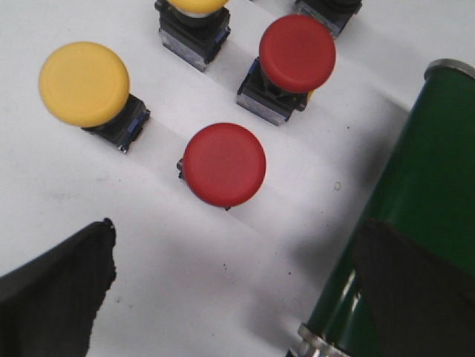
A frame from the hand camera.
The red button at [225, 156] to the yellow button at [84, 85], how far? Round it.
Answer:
Approximately 0.07m.
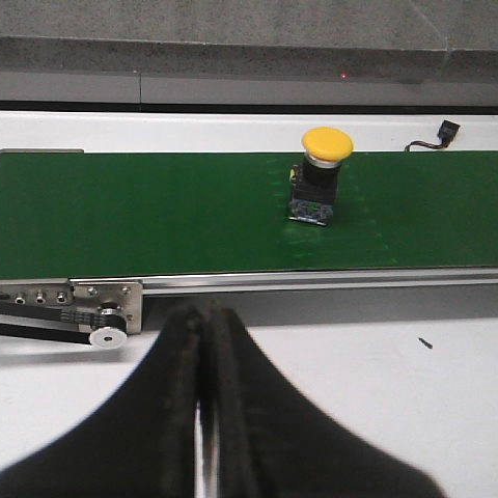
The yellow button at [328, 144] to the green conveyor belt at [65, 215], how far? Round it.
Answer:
Approximately 0.22m.
